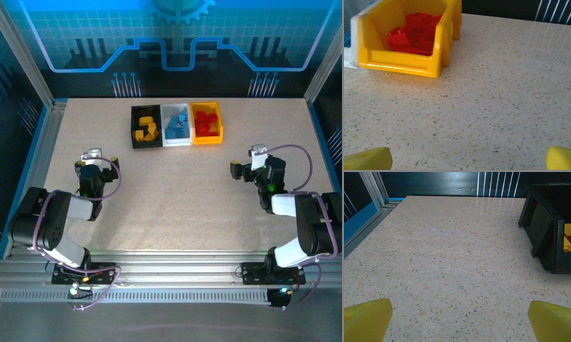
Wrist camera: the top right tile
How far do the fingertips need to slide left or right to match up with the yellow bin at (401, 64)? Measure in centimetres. 9.2 cm left
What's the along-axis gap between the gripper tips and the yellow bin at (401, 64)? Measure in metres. 0.147 m
